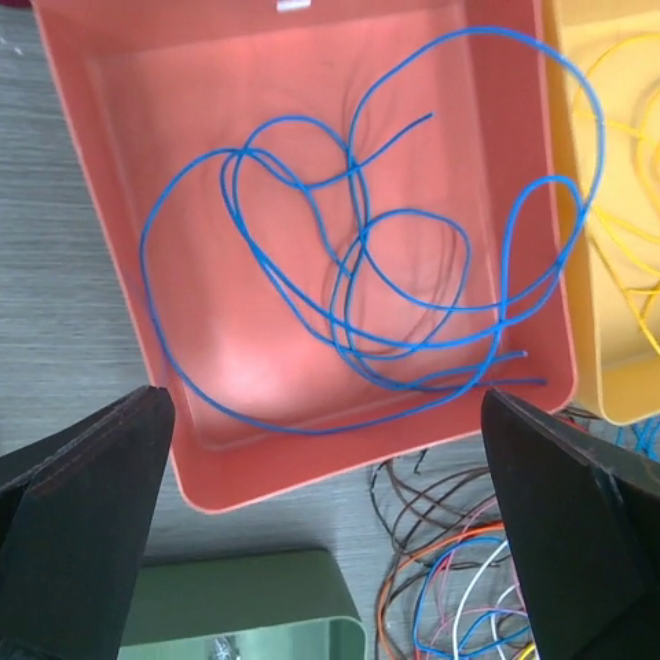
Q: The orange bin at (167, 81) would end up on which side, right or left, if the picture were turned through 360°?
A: left
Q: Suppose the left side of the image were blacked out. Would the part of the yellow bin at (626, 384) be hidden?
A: no
